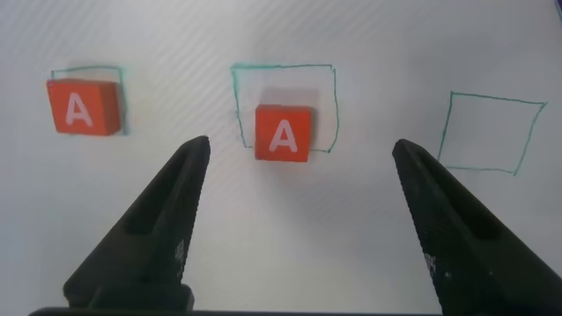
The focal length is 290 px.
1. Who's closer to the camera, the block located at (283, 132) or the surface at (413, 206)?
The surface at (413, 206)
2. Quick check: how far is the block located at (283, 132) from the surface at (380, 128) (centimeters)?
About 5.8 cm
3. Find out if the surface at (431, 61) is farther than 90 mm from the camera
Yes
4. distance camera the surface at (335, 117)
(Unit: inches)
About 6.6 in
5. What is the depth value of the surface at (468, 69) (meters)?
About 0.155 m
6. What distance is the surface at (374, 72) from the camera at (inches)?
About 6.2 in
